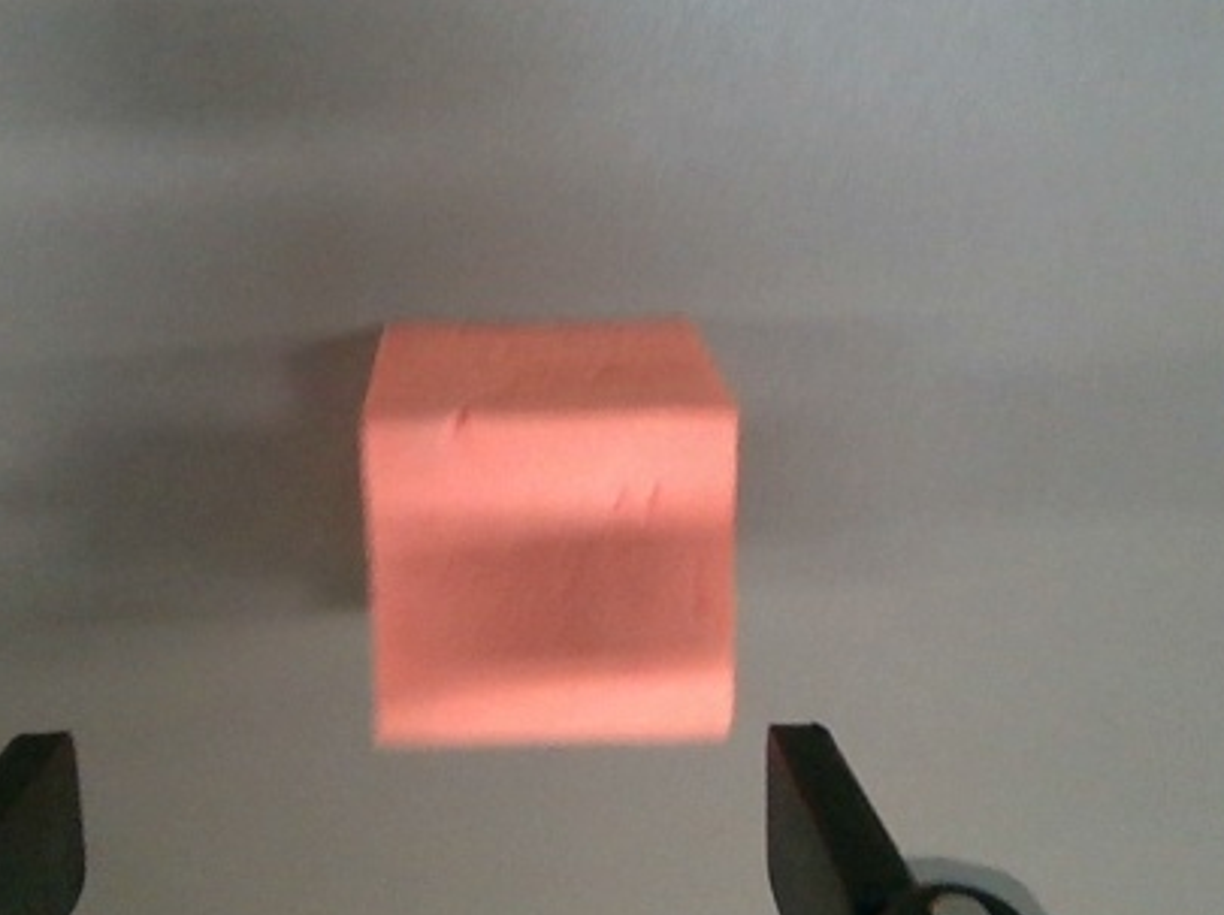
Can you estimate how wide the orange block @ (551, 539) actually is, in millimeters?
approx. 63 mm
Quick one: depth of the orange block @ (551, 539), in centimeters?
approx. 19.8 cm
